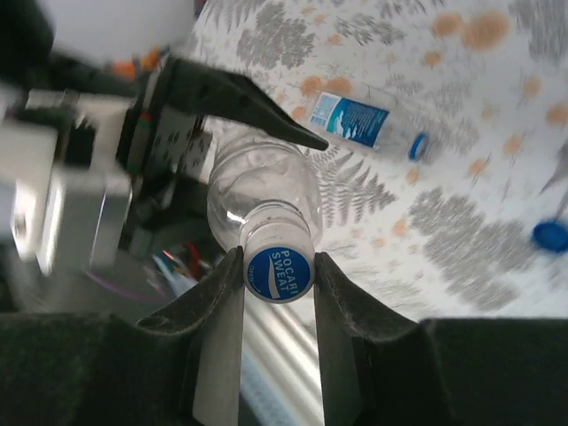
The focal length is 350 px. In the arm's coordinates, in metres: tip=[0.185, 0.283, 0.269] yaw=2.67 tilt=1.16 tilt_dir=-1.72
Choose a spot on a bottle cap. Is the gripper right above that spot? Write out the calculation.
Bottle cap: pixel (279, 246)
Where the gripper would land: (432, 270)
Offset right in the image ≈ 0.011 m, ignoring height (the point only appears left of the landing spot because of the viewpoint)
Offset up in the image ≈ 0.002 m
Image right, in the arm's axes = (cos(yaw), sin(yaw)) = (cos(2.67), sin(2.67)) = (-0.891, 0.454)
Image up, in the arm's axes = (-sin(yaw), cos(yaw)) = (-0.454, -0.891)
Move = offset right × image right + offset up × image up = 0.011 × (-0.891, 0.454) + 0.002 × (-0.454, -0.891) = (-0.011, 0.003) m
Goal = tip + move = (0.185, 0.283) + (-0.011, 0.003) = (0.174, 0.286) m
Distance to move = √((-0.011)² + 0.003²) = 0.011 m
Lined up (within 0.02 m)? 0.011 < 0.02, so yes
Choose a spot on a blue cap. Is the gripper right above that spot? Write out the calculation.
Blue cap: pixel (551, 232)
Where the gripper would land: (432, 270)
Offset right in the image ≈ 0.101 m
Offset up in the image ≈ 0.030 m
Image right, in the arm's axes = (cos(yaw), sin(yaw)) = (cos(2.67), sin(2.67)) = (-0.891, 0.454)
Image up, in the arm's axes = (-sin(yaw), cos(yaw)) = (-0.454, -0.891)
Move = offset right × image right + offset up × image up = 0.101 × (-0.891, 0.454) + 0.030 × (-0.454, -0.891) = (-0.104, 0.019) m
Goal = tip + move = (0.185, 0.283) + (-0.104, 0.019) = (0.081, 0.302) m
Distance to move = √((-0.104)² + 0.019²) = 0.106 m
Lined up (within 0.02 m)? 0.106 ≥ 0.02, so no
